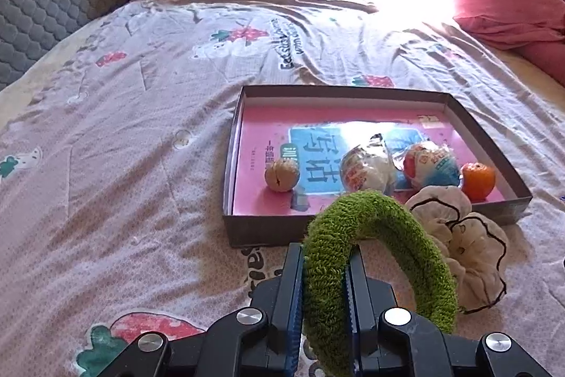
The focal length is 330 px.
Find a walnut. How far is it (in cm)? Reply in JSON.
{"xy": [282, 173], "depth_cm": 29.1}
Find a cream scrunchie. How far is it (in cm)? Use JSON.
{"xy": [468, 245], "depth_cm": 24.0}
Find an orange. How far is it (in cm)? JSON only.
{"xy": [478, 179], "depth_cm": 30.7}
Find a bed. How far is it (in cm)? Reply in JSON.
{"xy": [121, 135], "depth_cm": 33.8}
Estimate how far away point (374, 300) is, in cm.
8.8
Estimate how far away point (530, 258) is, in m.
0.267
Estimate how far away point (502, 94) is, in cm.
55.7
